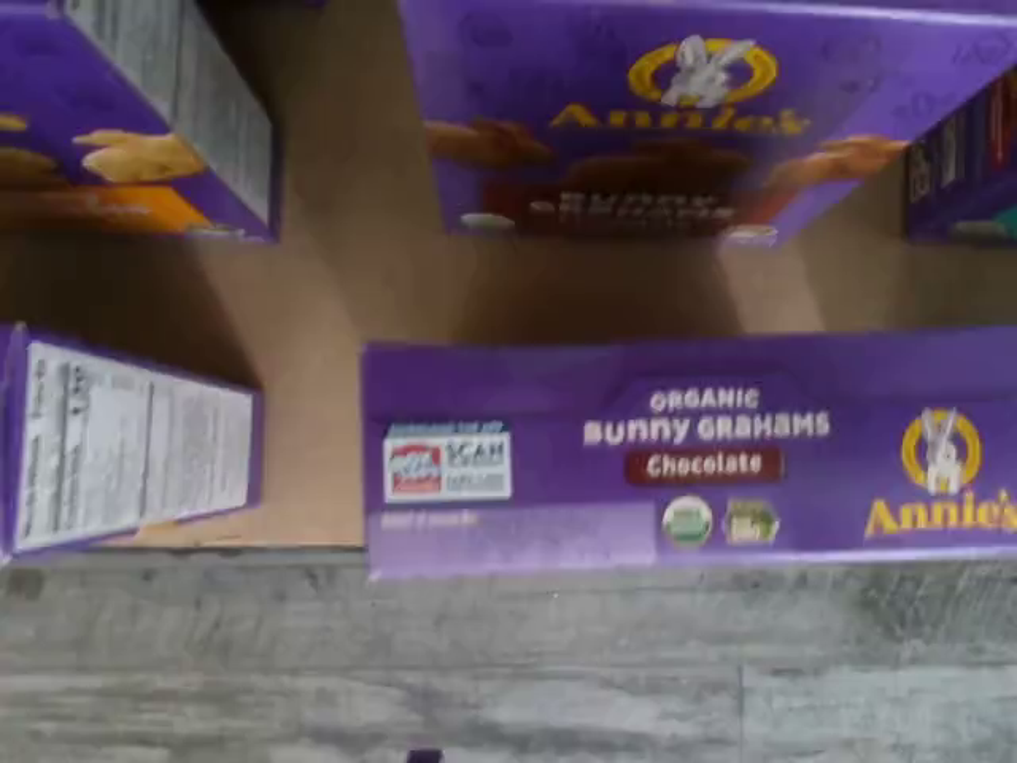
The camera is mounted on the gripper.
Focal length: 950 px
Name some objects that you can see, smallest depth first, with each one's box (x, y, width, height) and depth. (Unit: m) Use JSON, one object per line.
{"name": "purple cracker box", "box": [362, 327, 655, 250], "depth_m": 0.189}
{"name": "purple cracker box", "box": [0, 326, 264, 237], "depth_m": 0.227}
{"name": "purple cracker box", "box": [400, 0, 617, 245], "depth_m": 0.252}
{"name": "purple cracker box", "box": [0, 0, 278, 240], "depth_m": 0.253}
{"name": "purple cracker box", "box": [906, 70, 111, 173], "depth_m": 0.343}

